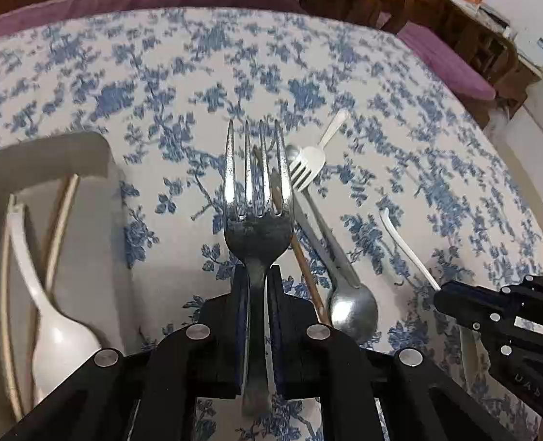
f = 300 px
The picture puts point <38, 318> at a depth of 16 centimeters.
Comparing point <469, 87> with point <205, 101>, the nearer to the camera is point <205, 101>.
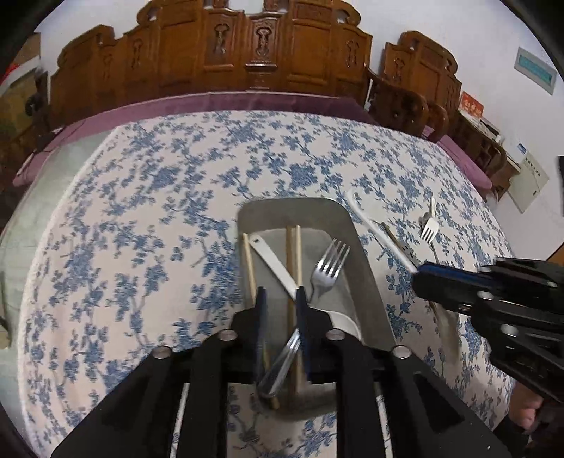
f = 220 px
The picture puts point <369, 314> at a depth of 20 centimeters.
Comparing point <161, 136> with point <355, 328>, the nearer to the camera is point <355, 328>.
